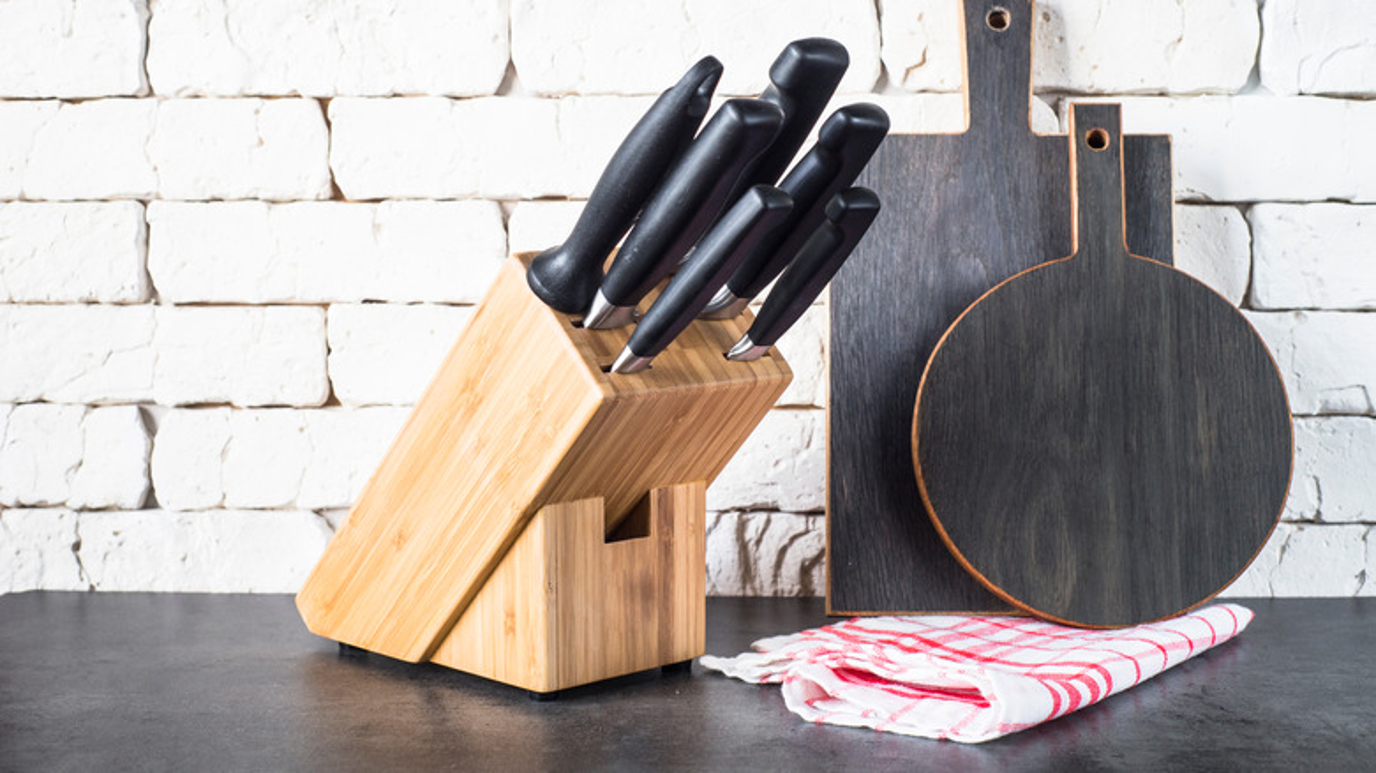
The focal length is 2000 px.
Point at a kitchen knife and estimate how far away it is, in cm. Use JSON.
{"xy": [623, 191], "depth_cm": 89.1}
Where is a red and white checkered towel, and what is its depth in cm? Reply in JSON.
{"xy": [967, 667], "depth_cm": 94.6}
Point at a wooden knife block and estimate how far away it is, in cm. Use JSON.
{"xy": [544, 502], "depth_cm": 95.6}
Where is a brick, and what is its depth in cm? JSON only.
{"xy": [325, 251], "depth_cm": 125.6}
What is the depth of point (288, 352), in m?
1.258
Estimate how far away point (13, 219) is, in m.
1.273
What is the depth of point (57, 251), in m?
1.272
